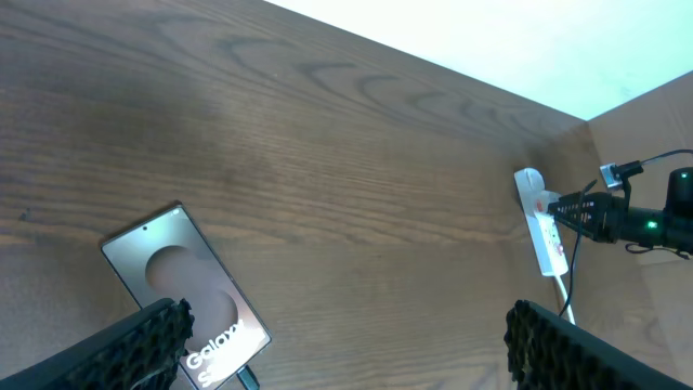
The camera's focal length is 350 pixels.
Camera distance of the point at (552, 77)? (in cm) -> 78.2 cm
Compute the depth of the point at (226, 321) in camera coordinates. (in cm) -> 33.1 cm
How far does the camera sit from the point at (360, 142)? (in cm) -> 51.1 cm
What's the range from the camera to the point at (253, 226)? (in cm) -> 38.6 cm
Give an estimate of the distance between the point at (226, 321) and the point at (266, 298). (in cm) -> 4.8 cm
What distance is there between the point at (360, 142) and the point at (541, 153)? (in cm) -> 51.2 cm
Which object has the greater depth, the point at (432, 361) or the point at (266, 298)? -> the point at (432, 361)
I want to know how far the point at (541, 153) is from the camera. (in cm) -> 79.8 cm
